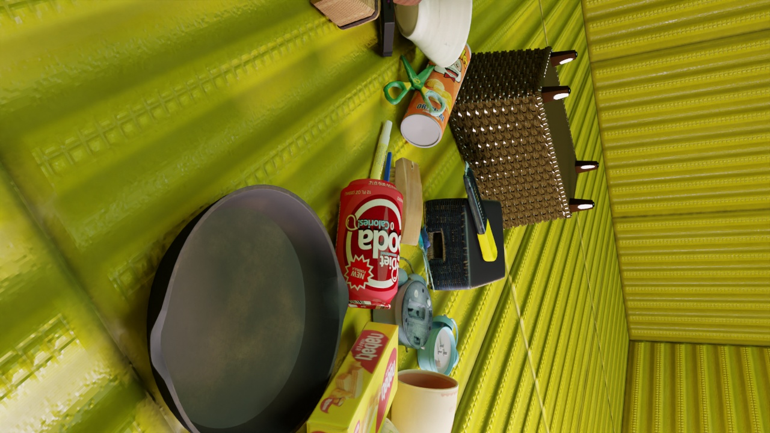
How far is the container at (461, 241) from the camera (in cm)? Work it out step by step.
Opposite edges: (463, 198), (463, 289)
Real size parallel to the image plane ≈ 15.3 cm
Size in pixels = 289 − 198 = 91 px
Focal length ≈ 550 px
Distance = focal length × real size / size in pixels = 550 × 15.3 / 91 = 92.5 cm
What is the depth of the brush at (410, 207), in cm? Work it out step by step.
Opposite edges: (402, 157), (415, 245)
Real size parallel to the image plane ≈ 12.2 cm
Size in pixels = √((415 − 402)² + (245 − 157)²) = 89 px
Distance = focal length × real size / size in pixels = 550 × 12.2 / 89 = 75.4 cm
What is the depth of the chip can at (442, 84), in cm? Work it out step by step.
Opposite edges: (466, 44), (425, 148)
Real size parallel to the image plane ≈ 17.4 cm
Size in pixels = √((466 − 425)² + (148 − 44)²) = 112 px
Distance = focal length × real size / size in pixels = 550 × 17.4 / 112 = 85.4 cm
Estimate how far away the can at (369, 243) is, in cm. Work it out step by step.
Opposite edges: (373, 178), (363, 308)
Real size parallel to the image plane ≈ 15.0 cm
Size in pixels = √((373 − 363)² + (308 − 178)²) = 130 px
Distance = focal length × real size / size in pixels = 550 × 15.0 / 130 = 63.5 cm
